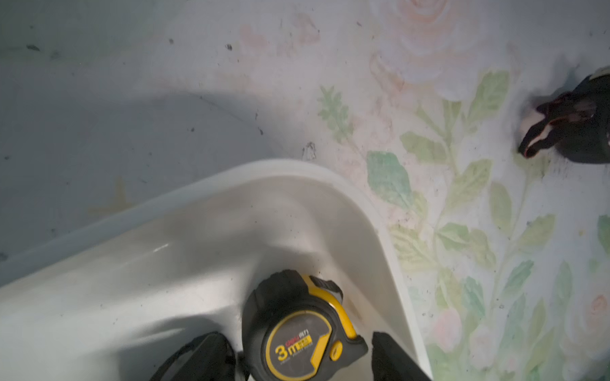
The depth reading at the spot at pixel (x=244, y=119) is 5 in.
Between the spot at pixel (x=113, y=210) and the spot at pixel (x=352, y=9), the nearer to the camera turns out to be the spot at pixel (x=113, y=210).
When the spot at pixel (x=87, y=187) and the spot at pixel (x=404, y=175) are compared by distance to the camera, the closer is the spot at pixel (x=87, y=187).
